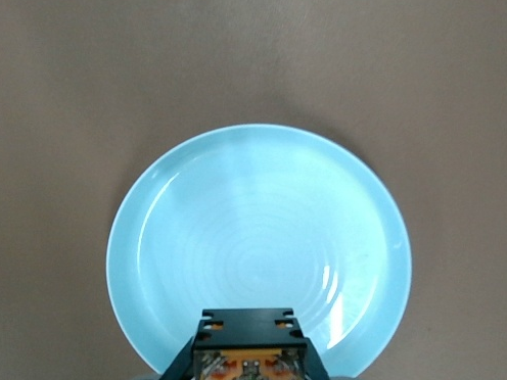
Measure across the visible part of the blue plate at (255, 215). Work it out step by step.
Real span ≈ 18.3 cm
Edges: (109, 246), (409, 252)
Apparent span = √((409 - 109)² + (252 - 246)²) = 300 px
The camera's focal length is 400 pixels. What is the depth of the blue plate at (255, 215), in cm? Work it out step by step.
Depth = focal length × real span / apparent span = 400 × 18.3 / 300 = 24.4 cm
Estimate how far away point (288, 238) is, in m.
0.253
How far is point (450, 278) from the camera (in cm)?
26.6
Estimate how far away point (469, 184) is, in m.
0.251
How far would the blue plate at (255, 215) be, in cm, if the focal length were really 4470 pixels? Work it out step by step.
Depth = focal length × real span / apparent span = 4470 × 18.3 / 300 = 272.7 cm
